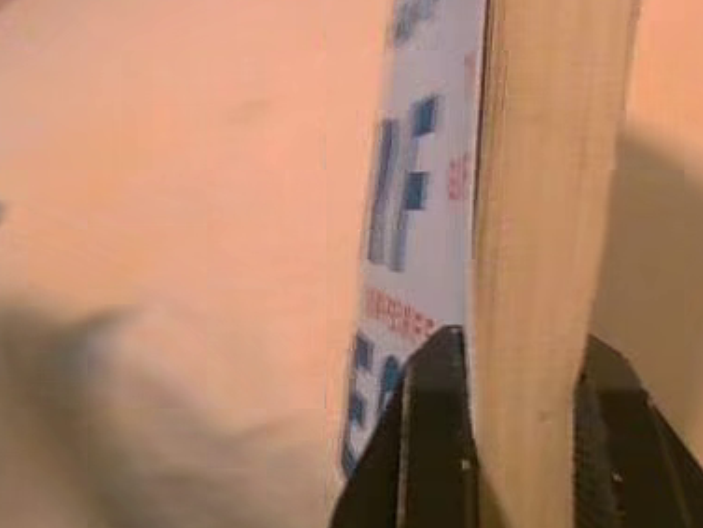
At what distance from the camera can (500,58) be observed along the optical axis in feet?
0.27

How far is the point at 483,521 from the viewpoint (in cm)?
8.1

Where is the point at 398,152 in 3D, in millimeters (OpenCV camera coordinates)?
(10, -23, 160)

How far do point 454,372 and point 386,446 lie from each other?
0.01 metres

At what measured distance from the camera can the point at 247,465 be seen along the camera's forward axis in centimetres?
27.9

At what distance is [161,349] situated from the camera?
1.070 ft

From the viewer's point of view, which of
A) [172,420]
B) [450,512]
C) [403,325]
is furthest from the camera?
[172,420]

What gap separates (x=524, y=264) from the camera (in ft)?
0.27

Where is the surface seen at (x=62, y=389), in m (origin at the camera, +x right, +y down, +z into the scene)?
(-0.127, 0.056, 0.361)

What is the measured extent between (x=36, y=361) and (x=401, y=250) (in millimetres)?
280

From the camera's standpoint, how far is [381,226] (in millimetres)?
177

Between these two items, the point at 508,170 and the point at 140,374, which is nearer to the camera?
the point at 508,170

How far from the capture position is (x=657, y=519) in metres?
0.07

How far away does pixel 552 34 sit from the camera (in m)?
0.08

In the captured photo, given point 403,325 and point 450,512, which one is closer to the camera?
point 450,512

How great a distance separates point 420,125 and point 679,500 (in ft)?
0.29

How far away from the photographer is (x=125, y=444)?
331mm

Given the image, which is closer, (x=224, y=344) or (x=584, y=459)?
(x=584, y=459)

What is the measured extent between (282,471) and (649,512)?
8.28 inches

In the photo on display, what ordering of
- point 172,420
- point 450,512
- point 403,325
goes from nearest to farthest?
point 450,512, point 403,325, point 172,420

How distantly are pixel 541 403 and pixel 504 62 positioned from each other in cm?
3.8

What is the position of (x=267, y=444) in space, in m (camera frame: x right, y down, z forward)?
(-0.029, 0.063, 0.276)
